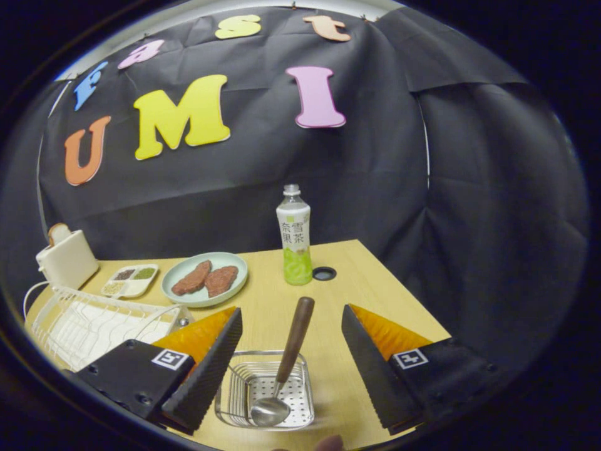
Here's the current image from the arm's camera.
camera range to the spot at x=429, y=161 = 644 millimetres
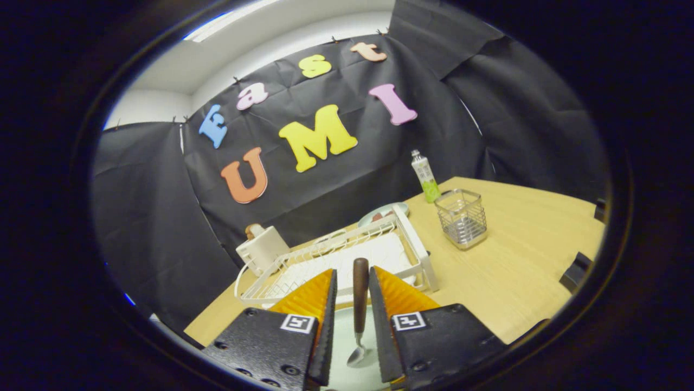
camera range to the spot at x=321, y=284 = 113 millimetres
